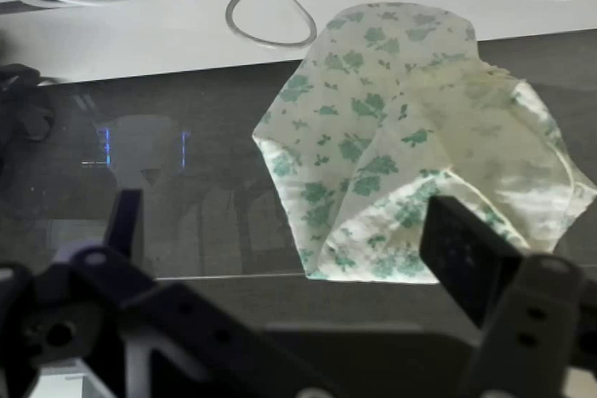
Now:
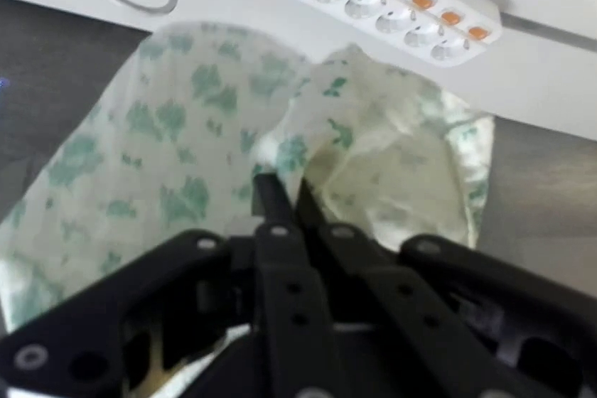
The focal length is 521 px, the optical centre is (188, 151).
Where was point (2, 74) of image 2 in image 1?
[184, 128]
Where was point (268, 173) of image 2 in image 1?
moved
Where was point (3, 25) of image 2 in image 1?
[180, 93]
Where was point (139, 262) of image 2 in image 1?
on the gripper
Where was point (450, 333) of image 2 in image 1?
on the gripper
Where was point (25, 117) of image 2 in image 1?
[217, 158]
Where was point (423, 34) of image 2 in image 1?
out of view
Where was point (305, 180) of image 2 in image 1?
moved
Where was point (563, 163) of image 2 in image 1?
out of view
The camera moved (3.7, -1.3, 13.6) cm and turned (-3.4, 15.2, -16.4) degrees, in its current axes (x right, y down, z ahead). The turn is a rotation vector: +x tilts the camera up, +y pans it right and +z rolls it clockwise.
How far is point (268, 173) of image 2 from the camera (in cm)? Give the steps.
Match in image 1: it moved, so can't triangulate
Estimated depth ≈ 16.7 cm
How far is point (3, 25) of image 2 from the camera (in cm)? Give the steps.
Match in image 1: (180, 93)
Lens distortion: small
Without the rotation = (180, 93) rotated by (3.4, -15.2, 16.4) degrees = (62, 39)
Shift in x = 62 − 3 = 59 px
Pixels from centre = 62 − 188 = -126 px
Depth = (focal length × move right − pixels from centre × move ahead) / shift = (521 × 3.7 − (-126) × 13.6) / 59 = (1927.7 − (-1713.6)) / 59 = 3641.3 / 59 = 61.7 cm
